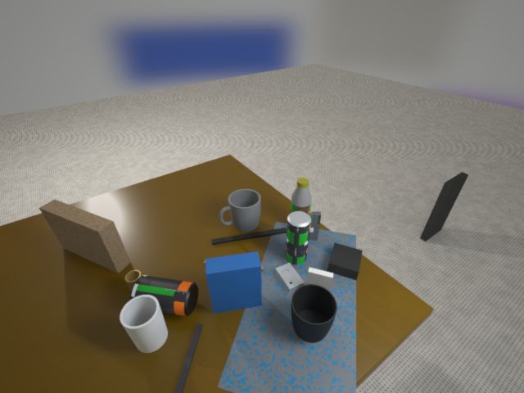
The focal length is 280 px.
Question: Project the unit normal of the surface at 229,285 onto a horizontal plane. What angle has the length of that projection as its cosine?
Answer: 0 degrees

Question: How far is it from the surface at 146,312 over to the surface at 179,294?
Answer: 7.1cm

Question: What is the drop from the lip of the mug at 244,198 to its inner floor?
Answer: 8.6cm

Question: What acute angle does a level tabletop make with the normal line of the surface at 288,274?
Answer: 83 degrees

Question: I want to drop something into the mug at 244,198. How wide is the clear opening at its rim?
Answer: 8.0cm

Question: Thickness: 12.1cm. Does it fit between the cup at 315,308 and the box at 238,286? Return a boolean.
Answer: False

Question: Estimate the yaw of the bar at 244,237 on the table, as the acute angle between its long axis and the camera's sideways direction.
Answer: 13 degrees

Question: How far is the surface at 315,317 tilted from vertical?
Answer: 89 degrees

